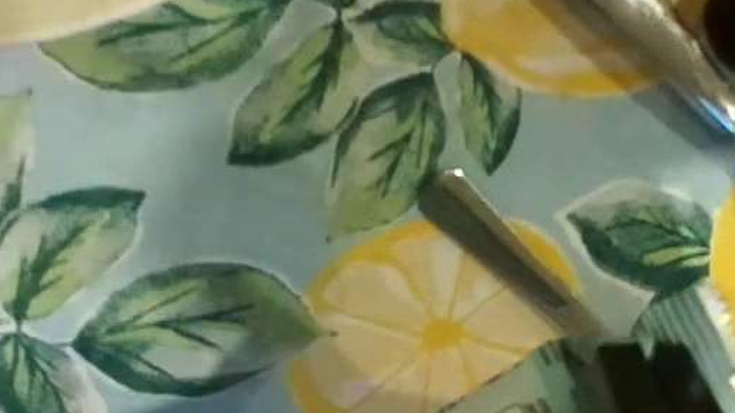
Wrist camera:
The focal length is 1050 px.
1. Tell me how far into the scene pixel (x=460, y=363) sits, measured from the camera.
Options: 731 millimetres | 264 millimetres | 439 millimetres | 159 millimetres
264 millimetres
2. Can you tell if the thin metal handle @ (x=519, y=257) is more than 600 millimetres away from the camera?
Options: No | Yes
No
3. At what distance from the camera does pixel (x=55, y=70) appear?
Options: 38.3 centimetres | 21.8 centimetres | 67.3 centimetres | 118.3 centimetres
21.8 centimetres
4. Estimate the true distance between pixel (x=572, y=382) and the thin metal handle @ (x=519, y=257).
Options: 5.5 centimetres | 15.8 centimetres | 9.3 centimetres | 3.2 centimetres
9.3 centimetres
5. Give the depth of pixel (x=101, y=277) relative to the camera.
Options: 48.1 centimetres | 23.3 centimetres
23.3 centimetres
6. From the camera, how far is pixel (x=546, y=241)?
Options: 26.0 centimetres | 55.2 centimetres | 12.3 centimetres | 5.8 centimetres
26.0 centimetres
